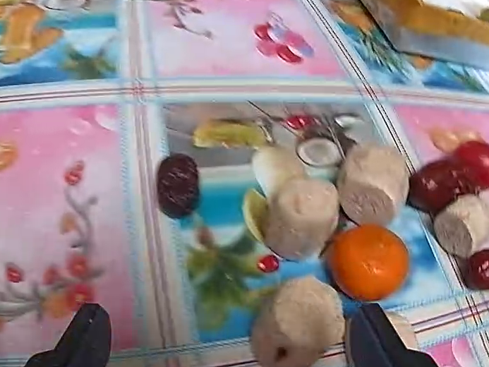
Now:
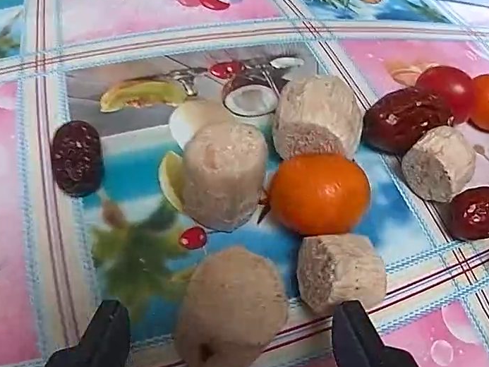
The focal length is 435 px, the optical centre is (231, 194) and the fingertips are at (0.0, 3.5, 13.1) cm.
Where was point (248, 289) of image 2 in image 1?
[316, 309]
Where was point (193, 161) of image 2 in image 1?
[284, 207]
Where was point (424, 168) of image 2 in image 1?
[452, 227]
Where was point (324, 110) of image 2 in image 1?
[383, 175]
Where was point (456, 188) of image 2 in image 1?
[475, 247]
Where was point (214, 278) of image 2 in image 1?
[290, 298]
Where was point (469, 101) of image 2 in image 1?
out of view
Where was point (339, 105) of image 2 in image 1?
[395, 172]
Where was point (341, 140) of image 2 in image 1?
[393, 200]
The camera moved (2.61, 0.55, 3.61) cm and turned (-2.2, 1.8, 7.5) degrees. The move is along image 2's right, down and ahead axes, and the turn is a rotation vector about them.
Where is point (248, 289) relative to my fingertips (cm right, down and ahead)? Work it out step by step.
Same point in image 1: (316, 309)
Lens distortion: too large to triangulate
Estimated depth ≈ 11.4 cm
Right of the camera = (x − centre x) × depth / focal length = (248 − 231) × 11.4 / 435 = 0.4 cm
Down from the camera = (y − centre y) × depth / focal length = (289 − 194) × 11.4 / 435 = 2.5 cm
Offset = (right, down, depth) − fingertips = (0.4, 2.5, 11.4) − (0.0, 3.5, 13.1) = (0.4, -1.0, -1.7) cm
Is that point where the fingertips would close? maybe
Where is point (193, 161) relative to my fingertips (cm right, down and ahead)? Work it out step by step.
Same point in image 1: (284, 207)
Lens distortion: small
With the camera's turn undone = (284, 207) rotated by (2.2, -1.8, -7.5) degrees = (270, 184)
Shift in x = 270 − 193 = 77 px
Pixels from centre = 270 − 231 = 39 px
Depth = (focal length × move right − pixels from centre × move ahead) / shift = (435 × 2.61 − 39 × 3.61) / 77 = (1135.35 − 140.79) / 77 = 994.56 / 77 = 12.9 cm
Right of the camera = (x − centre x) × depth / focal length = (193 − 231) × 12.9 / 435 = -1.1 cm
Down from the camera = (y − centre y) × depth / focal length = (161 − 194) × 12.9 / 435 = -1.0 cm
Offset = (right, down, depth) − fingertips = (-1.1, -1.0, 12.9) − (0.0, 3.5, 13.1) = (-1.1, -4.5, -0.2) cm
Is that point where the fingertips would close? no
